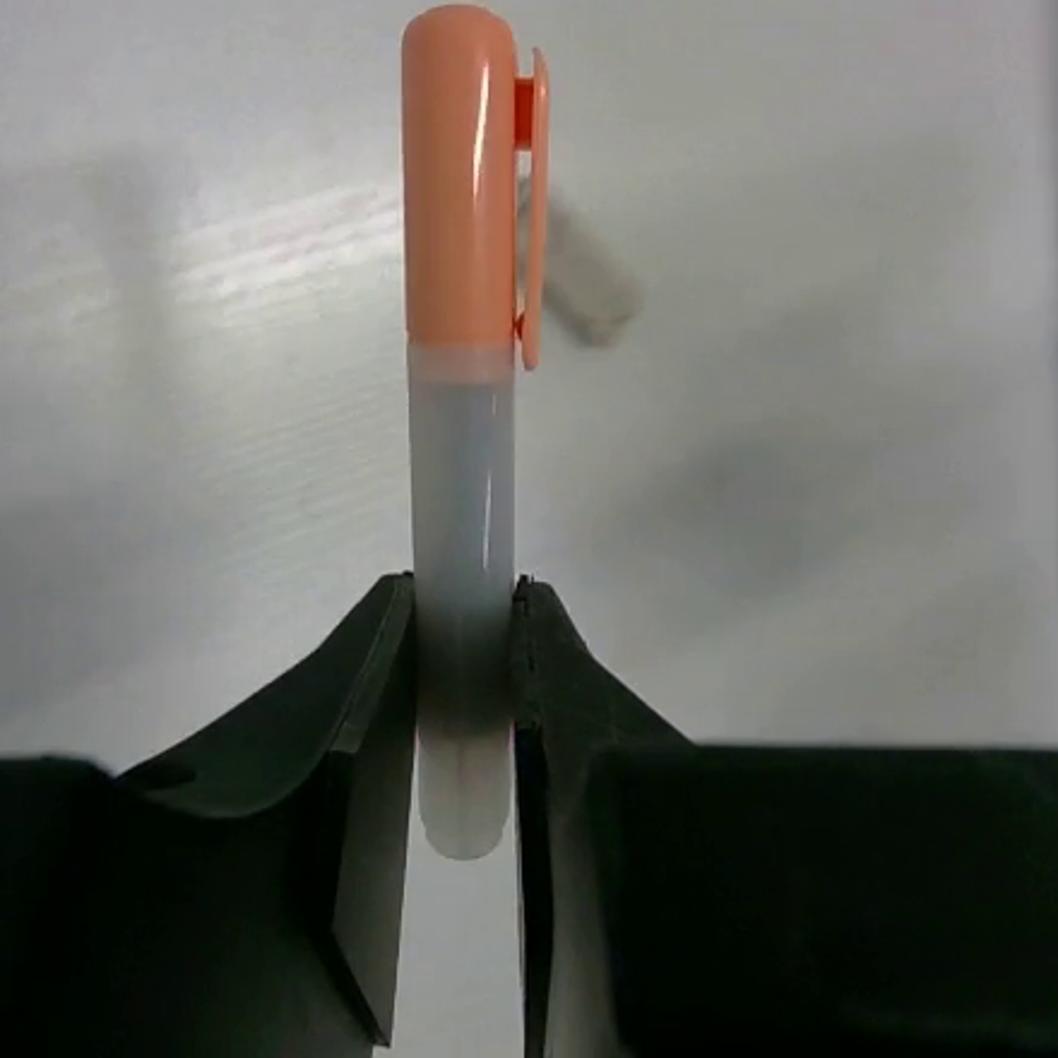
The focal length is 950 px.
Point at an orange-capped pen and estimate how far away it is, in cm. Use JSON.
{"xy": [474, 114], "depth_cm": 10.8}
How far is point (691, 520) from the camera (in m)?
0.33
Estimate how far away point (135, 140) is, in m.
0.22
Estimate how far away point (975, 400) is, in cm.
39.3
